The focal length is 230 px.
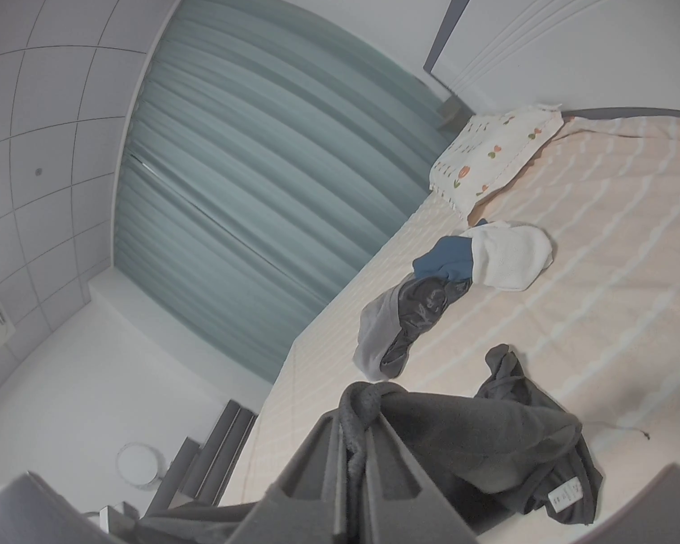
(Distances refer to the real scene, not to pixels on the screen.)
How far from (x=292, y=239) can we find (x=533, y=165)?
62.57 inches

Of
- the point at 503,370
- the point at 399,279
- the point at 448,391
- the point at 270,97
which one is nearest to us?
the point at 503,370

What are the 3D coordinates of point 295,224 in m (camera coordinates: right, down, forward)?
(-0.340, -0.362, 1.739)

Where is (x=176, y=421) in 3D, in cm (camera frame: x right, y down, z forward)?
(-193.3, 169.8, 203.5)

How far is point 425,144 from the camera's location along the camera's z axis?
134.3 centimetres

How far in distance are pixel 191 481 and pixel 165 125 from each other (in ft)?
10.641

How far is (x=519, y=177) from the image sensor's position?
1.665ft

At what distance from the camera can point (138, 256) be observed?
87.86 inches

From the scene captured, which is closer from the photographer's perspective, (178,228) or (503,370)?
(503,370)

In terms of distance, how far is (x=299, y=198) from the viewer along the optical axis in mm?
1640

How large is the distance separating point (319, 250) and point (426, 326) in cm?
138.1

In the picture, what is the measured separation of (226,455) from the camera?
1877 mm

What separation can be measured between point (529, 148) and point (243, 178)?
1.735m

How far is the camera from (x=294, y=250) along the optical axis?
1837mm

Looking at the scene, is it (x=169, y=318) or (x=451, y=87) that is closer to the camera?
(x=451, y=87)

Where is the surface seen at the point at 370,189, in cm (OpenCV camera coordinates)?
(20.4, -56.0, 153.0)

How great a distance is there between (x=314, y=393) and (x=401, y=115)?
159.9cm

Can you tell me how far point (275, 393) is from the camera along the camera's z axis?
1.297 metres

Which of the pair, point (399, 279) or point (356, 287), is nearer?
point (399, 279)

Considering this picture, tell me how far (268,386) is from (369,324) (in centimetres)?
276.5

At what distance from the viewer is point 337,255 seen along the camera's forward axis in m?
1.791

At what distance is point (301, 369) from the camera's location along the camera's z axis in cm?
116.0

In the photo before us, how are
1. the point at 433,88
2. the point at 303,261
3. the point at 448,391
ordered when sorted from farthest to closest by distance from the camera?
the point at 303,261, the point at 433,88, the point at 448,391
